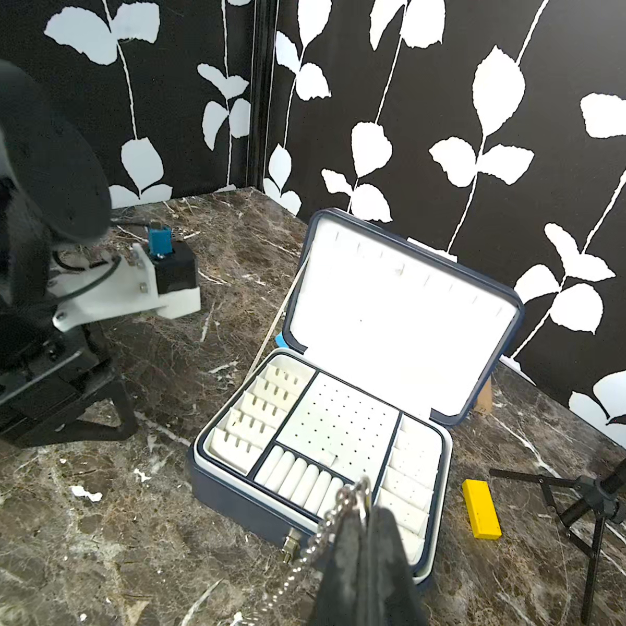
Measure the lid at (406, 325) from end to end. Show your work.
Physical span ≈ 22.8 cm
Opposite edges: (301, 277), (493, 366)
Apparent span = √((493 - 301)² + (366 - 277)²) = 212 px
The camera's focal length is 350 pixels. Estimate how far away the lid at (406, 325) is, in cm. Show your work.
Distance = focal length · physical span / apparent span = 350 · 22.8 / 212 = 37.6 cm
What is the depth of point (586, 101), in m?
0.457
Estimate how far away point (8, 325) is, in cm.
19.0
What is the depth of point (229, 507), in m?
0.323
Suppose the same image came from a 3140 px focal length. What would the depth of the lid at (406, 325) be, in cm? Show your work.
Distance = focal length · physical span / apparent span = 3140 · 22.8 / 212 = 337.7 cm
